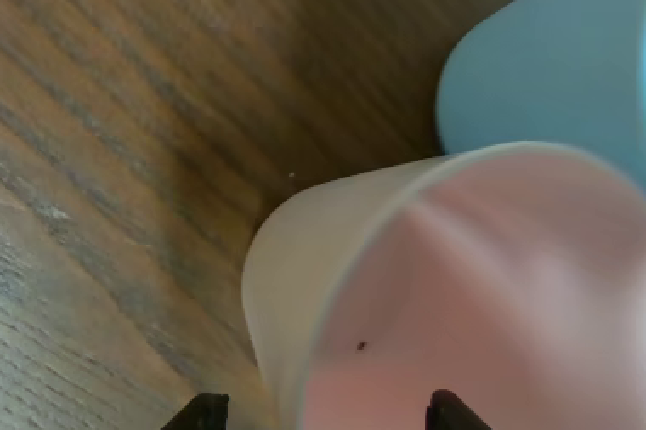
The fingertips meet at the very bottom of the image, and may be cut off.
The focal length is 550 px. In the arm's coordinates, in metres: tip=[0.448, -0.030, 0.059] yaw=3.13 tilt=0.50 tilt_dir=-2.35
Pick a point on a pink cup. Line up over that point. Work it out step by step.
Pink cup: pixel (429, 284)
Spot straight below the gripper: (227, 320)
Gap right in the picture ≈ 0.053 m
Gap up in the picture ≈ 0.011 m
Picture right, in the arm's axes = (cos(yaw), sin(yaw)) = (cos(3.13), sin(3.13)) = (-1.000, 0.012)
Picture up, in the arm's axes = (-sin(yaw), cos(yaw)) = (-0.012, -1.000)
Move = gap right × picture right + gap up × picture up = 0.053 × (-1.000, 0.012) + 0.011 × (-0.012, -1.000) = (-0.053, -0.010) m
Target = tip + move = (0.448, -0.030) + (-0.053, -0.010) = (0.395, -0.040) m
Length of the move = √((-0.053)² + (-0.010)²) = 0.054 m
Already lined up (within 0.02 m)? 0.054 ≥ 0.02, so no
